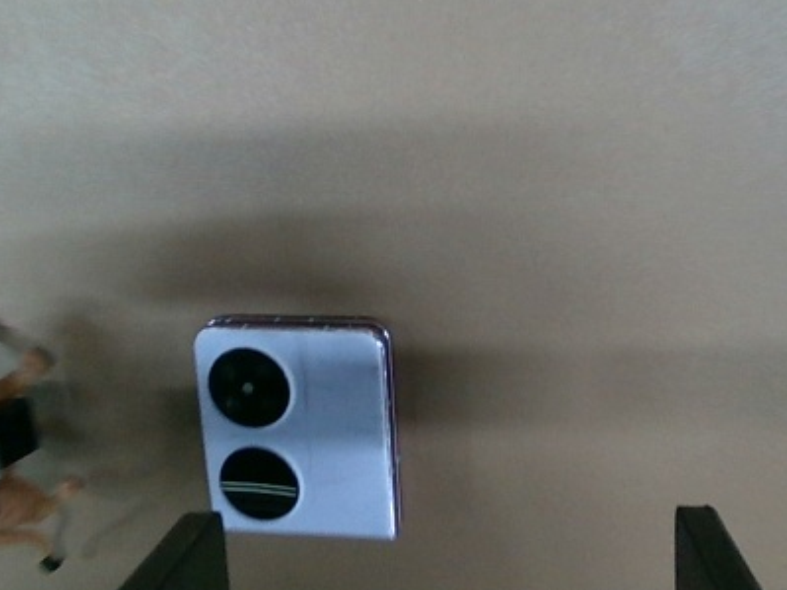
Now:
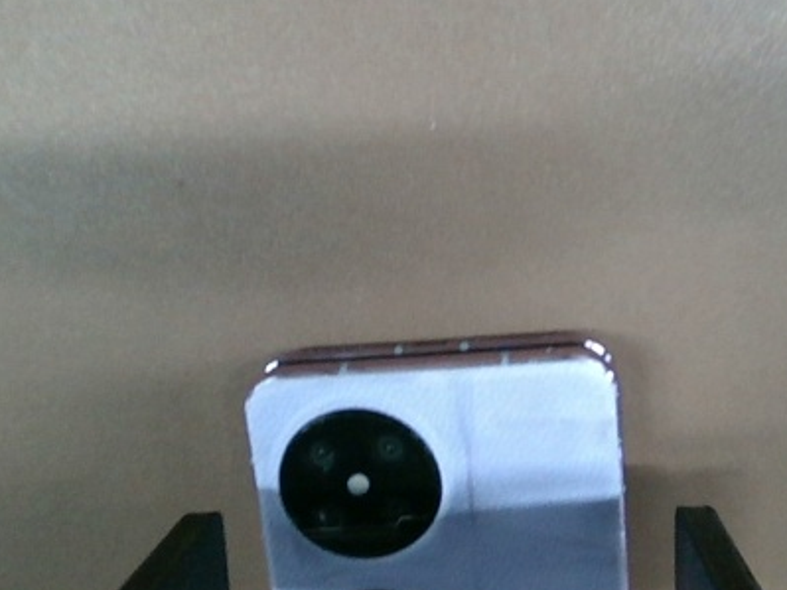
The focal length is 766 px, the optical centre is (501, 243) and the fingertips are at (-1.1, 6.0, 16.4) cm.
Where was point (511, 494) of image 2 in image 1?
[327, 400]
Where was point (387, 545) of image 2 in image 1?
[262, 422]
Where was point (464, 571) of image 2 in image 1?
[302, 439]
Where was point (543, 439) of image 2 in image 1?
[343, 373]
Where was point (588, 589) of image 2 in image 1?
[368, 455]
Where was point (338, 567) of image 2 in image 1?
[238, 431]
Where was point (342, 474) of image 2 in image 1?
[239, 382]
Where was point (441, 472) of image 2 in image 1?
[290, 386]
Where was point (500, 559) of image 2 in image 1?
[321, 435]
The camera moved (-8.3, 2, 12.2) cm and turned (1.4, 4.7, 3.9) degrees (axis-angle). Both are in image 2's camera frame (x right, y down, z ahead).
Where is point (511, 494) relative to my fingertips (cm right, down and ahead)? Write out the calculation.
Match in image 1: (327, 400)
Lens distortion: small
Corrected for the turn = (327, 400) rotated by (-1.4, -4.7, -3.9) degrees = (271, 437)
Shift in x = 271 - 511 = -240 px
Pixels from centre = 271 - 501 = -230 px
Depth = (focal length * move right - pixels from centre * move ahead) / shift = (766 * (-8.3) - (-230) * 12.2) / (-240) = (-6357.8 - (-2806)) / (-240) = -3551.8 / (-240) = 14.8 cm
Right of the camera = (x - centre x) * depth / focal length = (511 - 501) * 14.8 / 766 = 0.2 cm
Down from the camera = (y - centre y) * depth / focal length = (494 - 243) * 14.8 / 766 = 4.8 cm
Offset = (right, down, depth) - fingertips = (0.2, 4.8, 14.8) - (-1.1, 6.0, 16.4) = (1.3, -1.2, -1.6) cm
Between the fingers? maybe
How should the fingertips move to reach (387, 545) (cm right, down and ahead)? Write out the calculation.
Match in image 1: (262, 422)
Lens distortion: small
Corrected for the turn = (262, 422) rotated by (-1.4, -4.7, -3.9) degrees = (203, 466)
Shift in x = 203 - 387 = -184 px
Pixels from centre = 203 - 501 = -298 px
Depth = (focal length * move right - pixels from centre * move ahead) / shift = (766 * (-8.3) - (-298) * 12.2) / (-184) = (-6357.8 - (-3635.6)) / (-184) = -2722.2 / (-184) = 14.8 cm
Right of the camera = (x - centre x) * depth / focal length = (387 - 501) * 14.8 / 766 = -2.2 cm
Down from the camera = (y - centre y) * depth / focal length = (545 - 243) * 14.8 / 766 = 5.8 cm
Offset = (right, down, depth) - fingertips = (-2.2, 5.8, 14.8) - (-1.1, 6.0, 16.4) = (-1.1, -0.2, -1.6) cm
Between the fingers? yes
